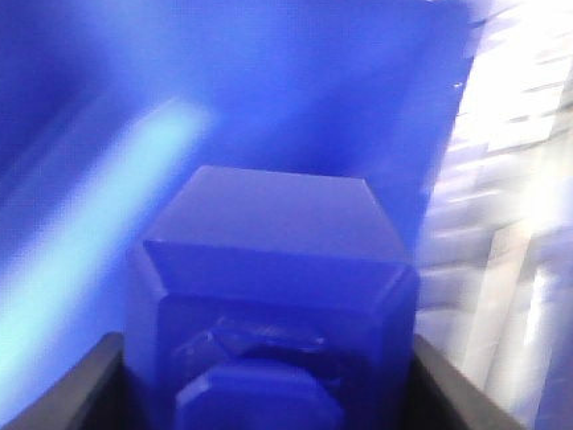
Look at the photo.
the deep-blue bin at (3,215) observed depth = 46.1 cm
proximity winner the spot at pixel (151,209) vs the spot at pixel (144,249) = the spot at pixel (144,249)
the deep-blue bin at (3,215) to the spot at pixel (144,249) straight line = 39.7 cm
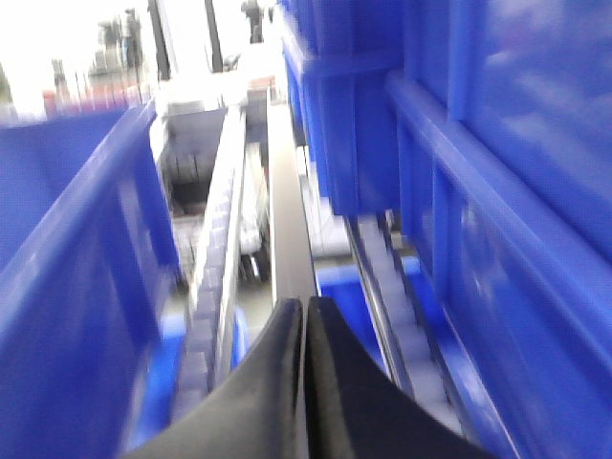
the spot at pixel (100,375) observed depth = 27.5 cm
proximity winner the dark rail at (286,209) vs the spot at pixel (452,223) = the spot at pixel (452,223)
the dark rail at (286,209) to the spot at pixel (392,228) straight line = 11.4 cm
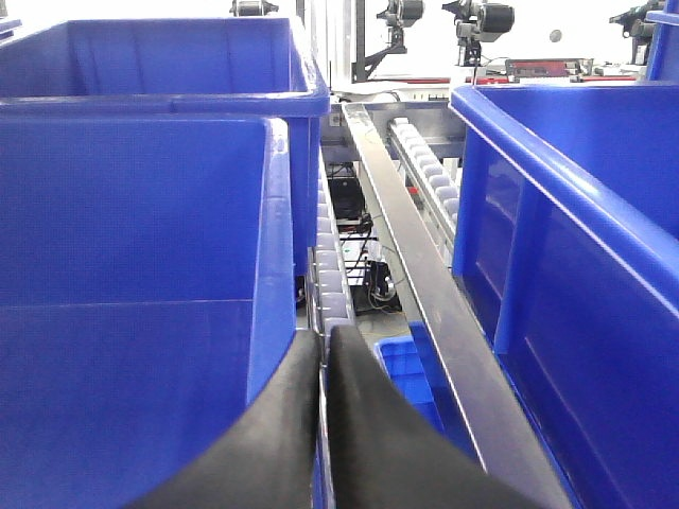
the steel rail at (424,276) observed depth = 43.0 cm
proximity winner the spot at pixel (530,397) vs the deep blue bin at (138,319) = the spot at pixel (530,397)
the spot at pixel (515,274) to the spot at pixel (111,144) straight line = 29.0 cm
